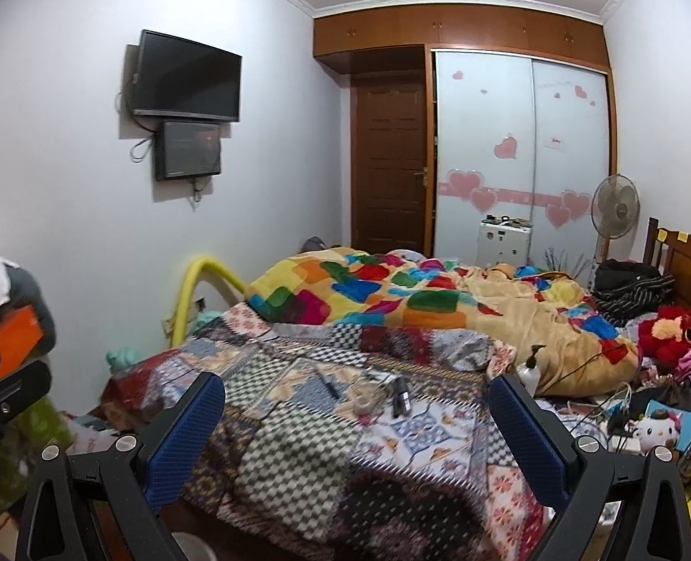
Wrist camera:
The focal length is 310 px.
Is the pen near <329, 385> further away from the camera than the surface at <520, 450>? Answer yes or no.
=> Yes.
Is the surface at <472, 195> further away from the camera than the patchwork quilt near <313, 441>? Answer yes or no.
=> Yes.
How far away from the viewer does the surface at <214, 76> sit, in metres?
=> Roughly 1.310 metres.
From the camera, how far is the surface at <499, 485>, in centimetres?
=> Roughly 43.2 centimetres.
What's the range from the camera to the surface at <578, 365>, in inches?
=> Roughly 25.7 inches.
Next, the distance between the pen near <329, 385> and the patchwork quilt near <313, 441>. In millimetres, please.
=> Roughly 174 millimetres.
